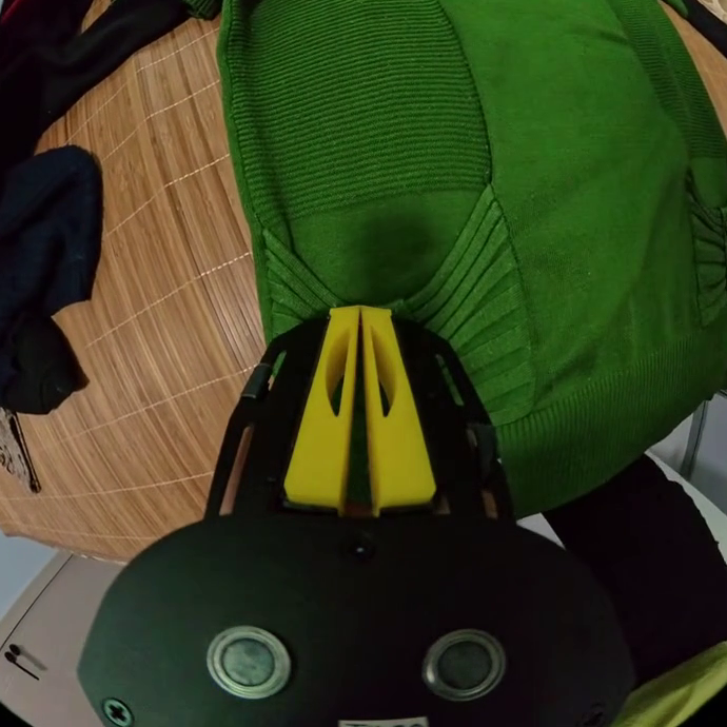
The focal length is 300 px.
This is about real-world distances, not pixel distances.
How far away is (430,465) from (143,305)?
0.689ft

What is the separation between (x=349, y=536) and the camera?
53 mm

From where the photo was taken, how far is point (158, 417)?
197 mm

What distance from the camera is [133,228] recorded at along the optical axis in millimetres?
156

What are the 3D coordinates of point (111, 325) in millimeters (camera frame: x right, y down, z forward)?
(-197, -22, 179)

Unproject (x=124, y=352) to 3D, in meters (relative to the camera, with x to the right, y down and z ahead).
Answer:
(-0.184, -0.002, 0.185)

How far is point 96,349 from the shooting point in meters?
0.186

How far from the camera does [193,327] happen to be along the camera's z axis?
0.576ft

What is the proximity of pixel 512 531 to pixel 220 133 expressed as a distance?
0.756 ft

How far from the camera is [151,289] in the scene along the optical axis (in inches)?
6.68

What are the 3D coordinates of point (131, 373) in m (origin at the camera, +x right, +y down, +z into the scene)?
(-0.180, 0.014, 0.189)

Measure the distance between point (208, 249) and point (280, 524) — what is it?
16.8 centimetres

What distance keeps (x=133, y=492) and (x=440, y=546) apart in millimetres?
308

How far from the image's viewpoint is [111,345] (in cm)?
18.4

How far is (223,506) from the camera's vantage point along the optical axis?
2.51 inches

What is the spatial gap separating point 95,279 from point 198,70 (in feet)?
0.585

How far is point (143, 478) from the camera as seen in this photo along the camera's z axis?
217 mm

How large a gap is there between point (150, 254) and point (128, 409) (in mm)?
129
